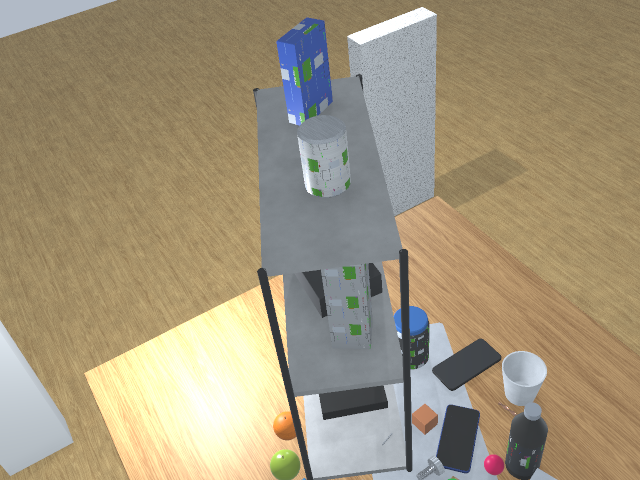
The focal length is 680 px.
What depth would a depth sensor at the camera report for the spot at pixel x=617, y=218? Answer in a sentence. I'd say 2.83 meters.
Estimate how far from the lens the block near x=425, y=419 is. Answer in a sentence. The camera is 1.42 meters from the block near x=425, y=419.
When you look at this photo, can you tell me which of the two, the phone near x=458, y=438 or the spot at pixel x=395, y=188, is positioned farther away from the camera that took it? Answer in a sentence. The more distant is the spot at pixel x=395, y=188.
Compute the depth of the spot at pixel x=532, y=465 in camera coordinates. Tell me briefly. Looks like 1.31 meters.
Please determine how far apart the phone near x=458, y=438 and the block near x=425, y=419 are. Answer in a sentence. The distance is about 0.08 meters.
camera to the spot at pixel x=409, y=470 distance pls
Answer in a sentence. Its depth is about 1.38 meters.
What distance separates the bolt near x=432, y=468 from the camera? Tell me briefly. About 1.35 meters from the camera.
